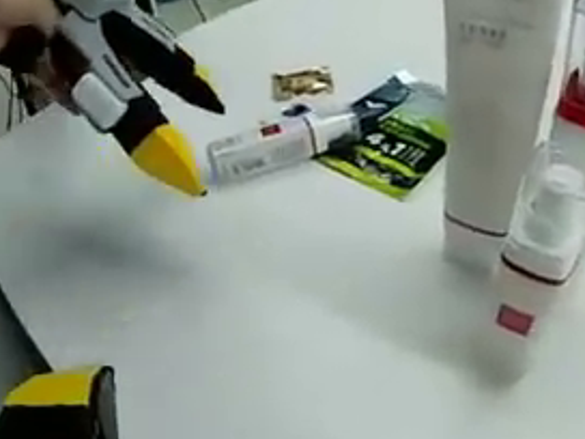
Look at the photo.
[INFO] farther of pixel 170,427 and pixel 338,315: Pixel 338,315.
[INFO] closest between pixel 493,407 and pixel 147,104: Pixel 493,407.
[INFO] pixel 108,106 observed depth: 23.3cm.
[INFO] pixel 355,326 / pixel 147,104 distance: 17.0cm.
[INFO] camera depth of pixel 355,326: 24.6cm.
[INFO] range to pixel 371,345: 23.5cm.
[INFO] pixel 338,315 to pixel 170,427 straight line: 11.3cm.
